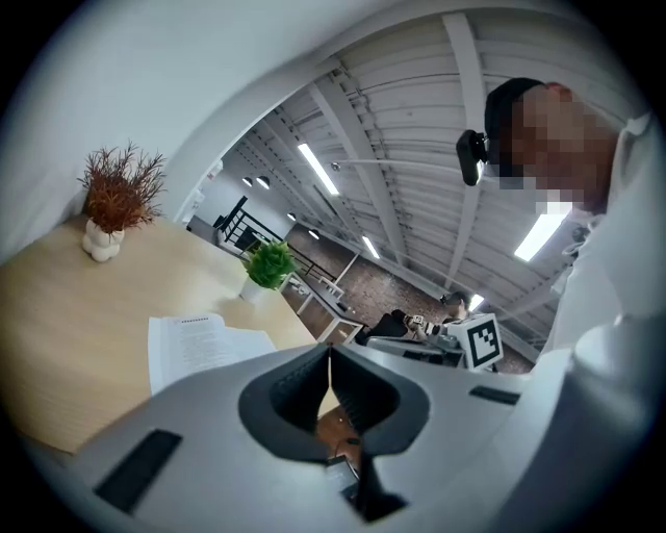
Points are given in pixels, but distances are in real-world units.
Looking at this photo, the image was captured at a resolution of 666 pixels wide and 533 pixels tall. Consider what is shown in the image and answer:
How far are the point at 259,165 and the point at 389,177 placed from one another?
14.328ft

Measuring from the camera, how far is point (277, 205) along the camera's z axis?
4.912 m

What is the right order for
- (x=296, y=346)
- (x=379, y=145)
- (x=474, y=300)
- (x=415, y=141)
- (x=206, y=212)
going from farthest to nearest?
(x=206, y=212) > (x=474, y=300) > (x=379, y=145) > (x=415, y=141) > (x=296, y=346)

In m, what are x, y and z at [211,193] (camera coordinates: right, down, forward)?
(-3.862, -2.316, 4.009)

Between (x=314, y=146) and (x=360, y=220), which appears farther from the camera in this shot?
(x=360, y=220)

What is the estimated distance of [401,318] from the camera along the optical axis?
8.106 feet

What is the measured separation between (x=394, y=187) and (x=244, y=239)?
11.854 feet

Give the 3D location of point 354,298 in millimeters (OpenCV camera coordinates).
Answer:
(629, 969, 4576)

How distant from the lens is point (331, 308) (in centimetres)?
173.4

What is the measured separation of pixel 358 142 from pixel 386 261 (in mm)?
3412

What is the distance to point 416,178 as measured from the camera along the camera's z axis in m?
2.099

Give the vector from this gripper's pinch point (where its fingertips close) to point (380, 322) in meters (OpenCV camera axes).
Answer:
(0.799, 0.915, 2.430)

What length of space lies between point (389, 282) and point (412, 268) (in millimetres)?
806

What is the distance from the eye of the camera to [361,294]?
4.566 m

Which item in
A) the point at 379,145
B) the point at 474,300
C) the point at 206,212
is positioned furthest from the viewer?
the point at 206,212

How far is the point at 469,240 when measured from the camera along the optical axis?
227.2cm

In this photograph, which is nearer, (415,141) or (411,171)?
(415,141)

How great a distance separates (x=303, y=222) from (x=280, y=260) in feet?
15.777

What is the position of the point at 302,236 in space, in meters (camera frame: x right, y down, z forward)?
(-1.001, -0.939, 4.995)

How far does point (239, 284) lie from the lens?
679 millimetres

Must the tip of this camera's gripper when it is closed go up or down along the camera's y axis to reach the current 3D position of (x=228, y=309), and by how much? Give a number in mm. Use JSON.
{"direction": "down", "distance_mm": 95}

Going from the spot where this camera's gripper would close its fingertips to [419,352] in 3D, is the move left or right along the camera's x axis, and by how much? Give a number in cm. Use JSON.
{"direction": "right", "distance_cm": 10.7}

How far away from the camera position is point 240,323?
452mm

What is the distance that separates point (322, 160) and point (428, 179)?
235.8 cm

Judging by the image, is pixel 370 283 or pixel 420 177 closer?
pixel 420 177

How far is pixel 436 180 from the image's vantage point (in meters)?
1.879

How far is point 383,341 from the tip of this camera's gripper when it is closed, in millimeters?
124
